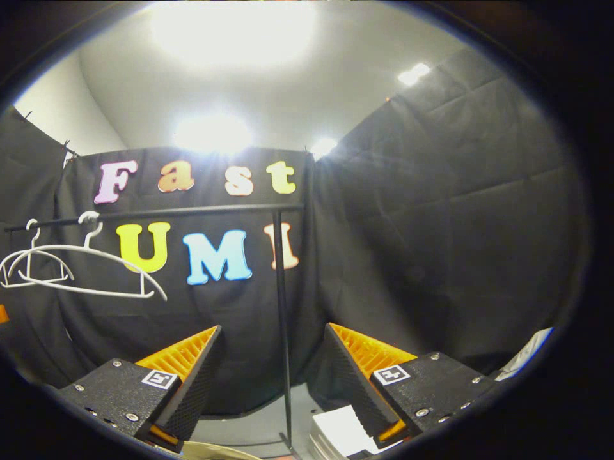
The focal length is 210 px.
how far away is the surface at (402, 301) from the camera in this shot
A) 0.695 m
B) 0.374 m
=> A
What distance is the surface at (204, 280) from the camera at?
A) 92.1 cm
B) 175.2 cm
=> A
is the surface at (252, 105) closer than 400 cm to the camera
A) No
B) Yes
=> B
